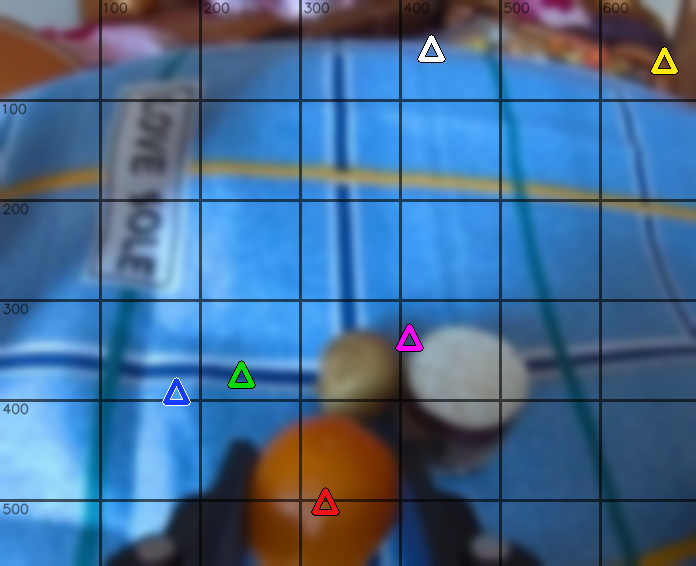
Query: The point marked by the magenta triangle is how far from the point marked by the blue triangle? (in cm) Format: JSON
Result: {"value_cm": 7.9}
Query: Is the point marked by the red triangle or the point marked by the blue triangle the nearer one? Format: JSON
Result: {"value": "point marked by the red triangle"}
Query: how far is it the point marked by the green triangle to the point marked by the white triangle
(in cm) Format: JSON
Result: {"value_cm": 18.2}
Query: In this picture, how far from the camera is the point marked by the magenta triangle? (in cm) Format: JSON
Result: {"value_cm": 16.6}
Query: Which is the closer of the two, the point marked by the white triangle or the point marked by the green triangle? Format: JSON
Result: {"value": "point marked by the green triangle"}
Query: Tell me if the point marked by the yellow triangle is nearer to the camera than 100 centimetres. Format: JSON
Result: {"value": false}
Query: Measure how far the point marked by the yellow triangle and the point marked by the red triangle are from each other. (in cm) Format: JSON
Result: {"value_cm": 341.0}
